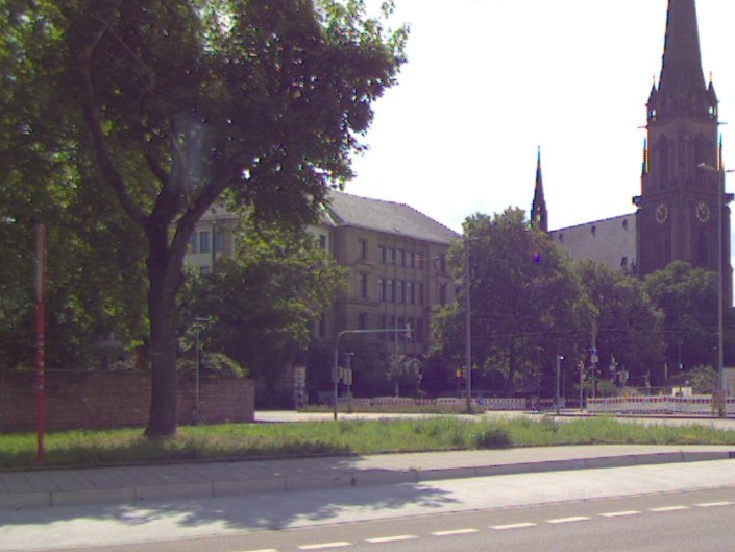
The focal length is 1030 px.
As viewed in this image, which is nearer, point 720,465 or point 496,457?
point 720,465

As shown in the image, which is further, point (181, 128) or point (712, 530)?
point (181, 128)

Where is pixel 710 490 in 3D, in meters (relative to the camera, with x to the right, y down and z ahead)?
(4.23, 2.55, 12.09)

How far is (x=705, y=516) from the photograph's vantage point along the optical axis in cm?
972

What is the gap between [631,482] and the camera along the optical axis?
13.5 meters

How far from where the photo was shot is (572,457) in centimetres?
1648

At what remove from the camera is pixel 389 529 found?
10316 mm

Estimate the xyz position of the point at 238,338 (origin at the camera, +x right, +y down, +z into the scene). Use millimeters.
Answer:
(-7104, 3474, 60696)

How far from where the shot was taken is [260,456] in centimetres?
1664

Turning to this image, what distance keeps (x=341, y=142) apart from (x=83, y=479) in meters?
8.99

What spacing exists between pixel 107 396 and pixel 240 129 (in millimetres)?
25348

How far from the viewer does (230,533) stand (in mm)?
10469

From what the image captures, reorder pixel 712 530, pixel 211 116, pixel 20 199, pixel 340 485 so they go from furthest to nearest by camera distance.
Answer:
1. pixel 20 199
2. pixel 211 116
3. pixel 340 485
4. pixel 712 530

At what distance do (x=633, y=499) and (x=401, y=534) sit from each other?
3.31 meters

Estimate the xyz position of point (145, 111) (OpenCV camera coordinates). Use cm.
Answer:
(-448, -326, 2304)

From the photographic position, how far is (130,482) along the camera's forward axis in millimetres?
14174

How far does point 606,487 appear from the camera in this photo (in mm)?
13124

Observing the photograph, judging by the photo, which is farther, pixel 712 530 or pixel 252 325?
pixel 252 325

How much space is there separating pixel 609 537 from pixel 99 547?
478 cm

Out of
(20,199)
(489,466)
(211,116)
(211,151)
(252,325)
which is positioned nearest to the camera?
(489,466)

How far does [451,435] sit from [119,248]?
23.3 m

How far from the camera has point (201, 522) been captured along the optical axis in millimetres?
11486

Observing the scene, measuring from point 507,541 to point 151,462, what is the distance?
8320 millimetres
